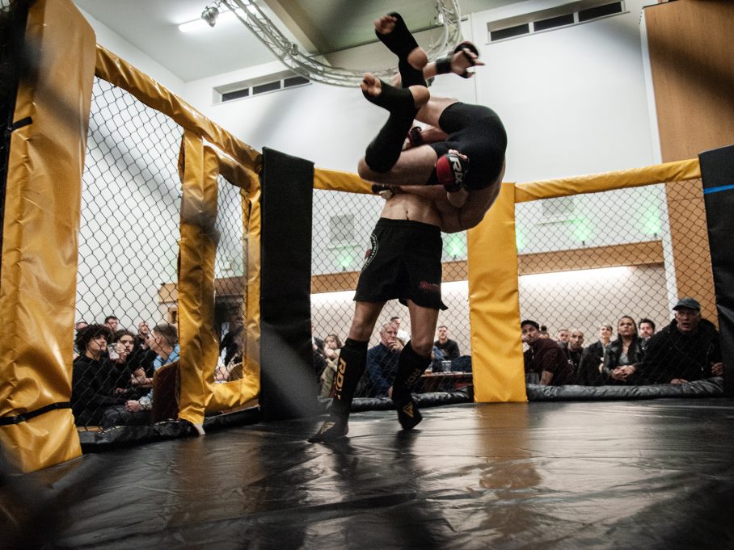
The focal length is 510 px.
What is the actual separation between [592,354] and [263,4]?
18.6 ft

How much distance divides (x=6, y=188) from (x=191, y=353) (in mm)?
911

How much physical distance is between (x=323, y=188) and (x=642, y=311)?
4.76 meters

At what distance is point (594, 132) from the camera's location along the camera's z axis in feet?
21.0

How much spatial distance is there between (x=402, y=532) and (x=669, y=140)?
20.7 feet

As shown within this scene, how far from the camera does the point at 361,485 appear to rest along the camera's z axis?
1.02m

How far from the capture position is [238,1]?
5.98m

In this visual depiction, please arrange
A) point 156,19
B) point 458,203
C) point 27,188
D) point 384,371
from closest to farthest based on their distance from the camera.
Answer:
1. point 27,188
2. point 458,203
3. point 384,371
4. point 156,19

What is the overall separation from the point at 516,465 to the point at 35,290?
130 centimetres

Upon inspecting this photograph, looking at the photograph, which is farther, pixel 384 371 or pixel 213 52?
pixel 213 52

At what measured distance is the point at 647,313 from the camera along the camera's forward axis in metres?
5.95

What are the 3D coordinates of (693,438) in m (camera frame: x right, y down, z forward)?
(0.91, 0.45, 1.40)

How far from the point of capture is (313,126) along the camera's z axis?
306 inches

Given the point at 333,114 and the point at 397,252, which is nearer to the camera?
the point at 397,252

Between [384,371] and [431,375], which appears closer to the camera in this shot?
[384,371]

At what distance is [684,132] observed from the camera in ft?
18.6

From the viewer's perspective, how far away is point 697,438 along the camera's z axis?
140cm

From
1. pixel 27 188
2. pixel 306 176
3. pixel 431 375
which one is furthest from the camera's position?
pixel 431 375

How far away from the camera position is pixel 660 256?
5.85 meters

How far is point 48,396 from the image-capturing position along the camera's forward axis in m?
1.41

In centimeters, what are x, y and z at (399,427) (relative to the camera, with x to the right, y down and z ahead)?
(13, 60, 200)

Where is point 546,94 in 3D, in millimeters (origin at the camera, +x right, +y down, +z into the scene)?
(2377, -2382, 6700)

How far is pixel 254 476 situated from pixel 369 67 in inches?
270
